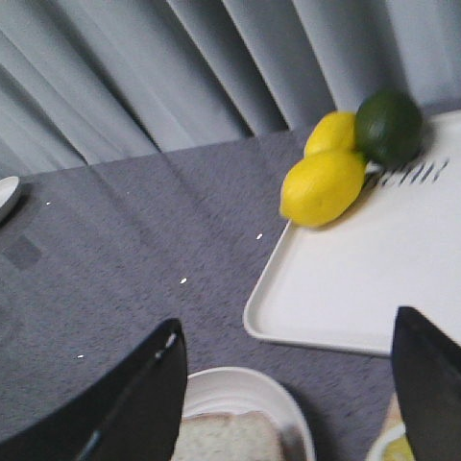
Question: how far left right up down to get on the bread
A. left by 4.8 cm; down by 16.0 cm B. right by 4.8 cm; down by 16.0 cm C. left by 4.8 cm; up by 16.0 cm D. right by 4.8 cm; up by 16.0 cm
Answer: A

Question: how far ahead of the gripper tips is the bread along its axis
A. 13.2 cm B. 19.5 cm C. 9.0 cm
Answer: A

